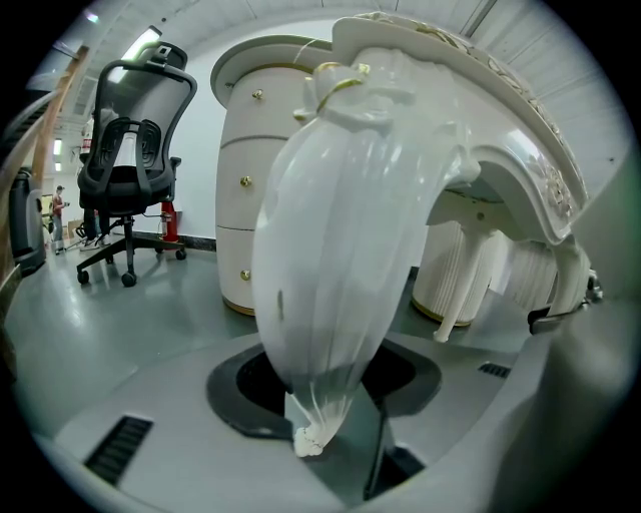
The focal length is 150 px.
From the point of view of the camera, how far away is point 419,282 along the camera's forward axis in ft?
1.77

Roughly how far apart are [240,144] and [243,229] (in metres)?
0.22

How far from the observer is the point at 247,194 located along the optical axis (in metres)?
0.34

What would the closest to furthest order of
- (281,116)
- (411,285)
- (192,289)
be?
(281,116) → (192,289) → (411,285)

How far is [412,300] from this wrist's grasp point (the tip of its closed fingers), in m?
0.61

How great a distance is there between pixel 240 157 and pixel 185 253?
80.5cm

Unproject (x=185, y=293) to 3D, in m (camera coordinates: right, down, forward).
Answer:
(-0.502, 0.143, 0.441)

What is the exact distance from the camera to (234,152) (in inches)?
12.28

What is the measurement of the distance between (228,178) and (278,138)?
165mm

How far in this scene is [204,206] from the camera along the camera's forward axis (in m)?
0.98

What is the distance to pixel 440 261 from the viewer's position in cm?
44.4

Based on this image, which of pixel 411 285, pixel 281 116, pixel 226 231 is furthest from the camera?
pixel 411 285

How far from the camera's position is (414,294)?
1.839 feet

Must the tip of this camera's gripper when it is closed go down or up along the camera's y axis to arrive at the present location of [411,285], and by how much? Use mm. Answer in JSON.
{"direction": "down", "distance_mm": 105}

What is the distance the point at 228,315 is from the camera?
0.40 meters

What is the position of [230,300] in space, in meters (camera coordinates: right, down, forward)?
(-0.292, 0.147, 0.435)

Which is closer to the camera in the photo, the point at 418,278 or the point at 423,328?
the point at 423,328

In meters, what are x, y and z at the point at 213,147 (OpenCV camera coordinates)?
(-0.810, -0.805, 0.855)

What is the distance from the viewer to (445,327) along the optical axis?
0.31m

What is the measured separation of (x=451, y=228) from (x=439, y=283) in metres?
0.19

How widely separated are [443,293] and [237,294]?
0.68 m

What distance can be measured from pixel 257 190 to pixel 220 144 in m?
0.22

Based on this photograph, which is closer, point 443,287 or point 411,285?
point 443,287

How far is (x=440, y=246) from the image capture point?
0.45 metres

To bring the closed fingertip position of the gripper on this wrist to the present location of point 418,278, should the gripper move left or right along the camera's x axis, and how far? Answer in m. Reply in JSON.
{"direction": "right", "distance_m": 0.385}

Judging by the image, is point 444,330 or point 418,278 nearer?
point 444,330

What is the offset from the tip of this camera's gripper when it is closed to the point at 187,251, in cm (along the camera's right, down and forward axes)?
(-88.7, -7.0, 69.6)
